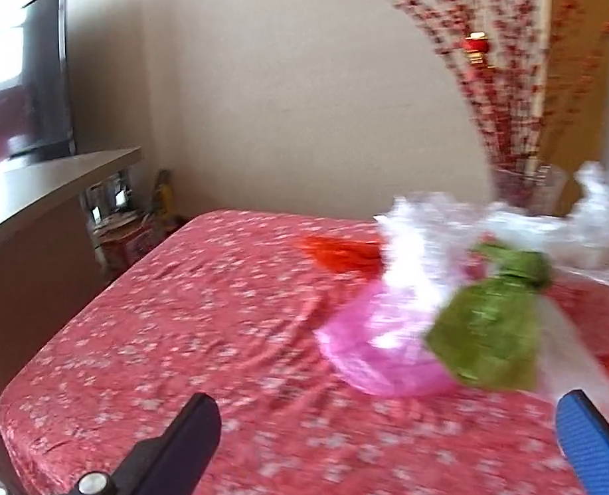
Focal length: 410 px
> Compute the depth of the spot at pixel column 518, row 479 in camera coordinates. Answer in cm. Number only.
17.4
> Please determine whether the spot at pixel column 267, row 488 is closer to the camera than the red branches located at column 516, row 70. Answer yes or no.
yes
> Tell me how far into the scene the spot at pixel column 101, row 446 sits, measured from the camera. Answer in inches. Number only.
8.8
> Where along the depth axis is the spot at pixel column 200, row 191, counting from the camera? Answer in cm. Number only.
116.9
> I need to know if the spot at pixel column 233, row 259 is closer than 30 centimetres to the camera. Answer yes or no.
no
